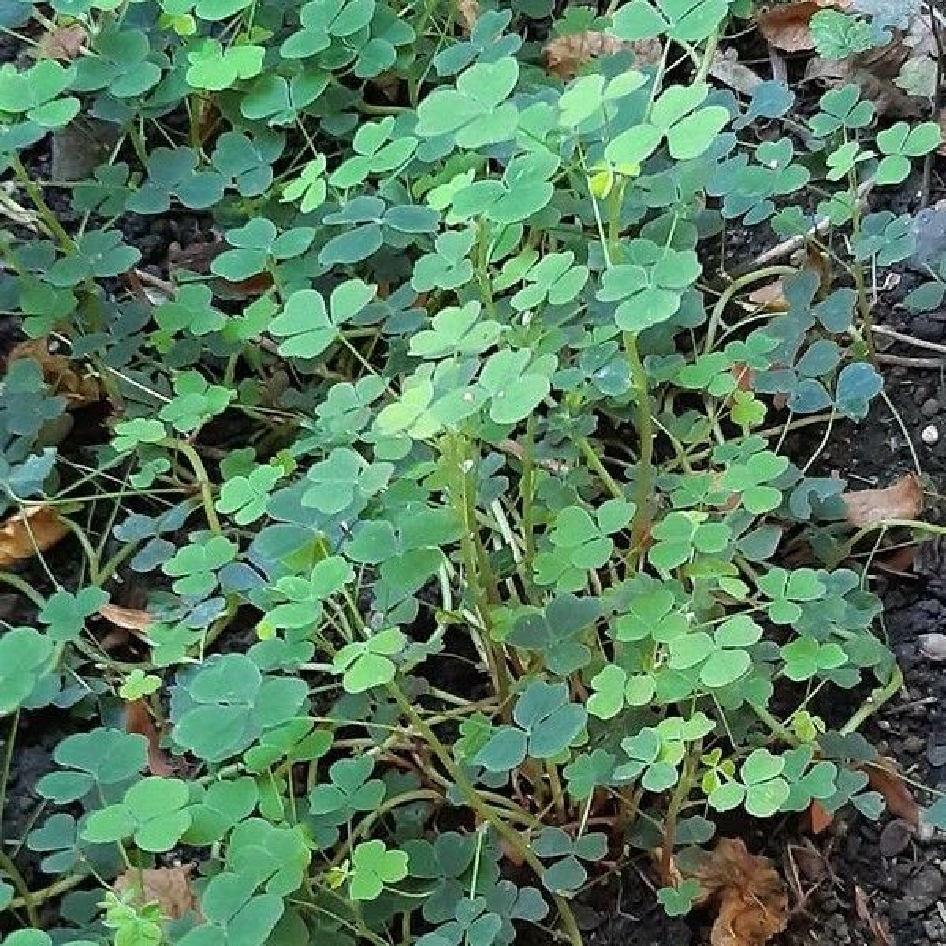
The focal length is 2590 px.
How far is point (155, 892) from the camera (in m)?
0.749
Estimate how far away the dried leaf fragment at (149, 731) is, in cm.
79.2
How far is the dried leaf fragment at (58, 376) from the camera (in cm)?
86.9
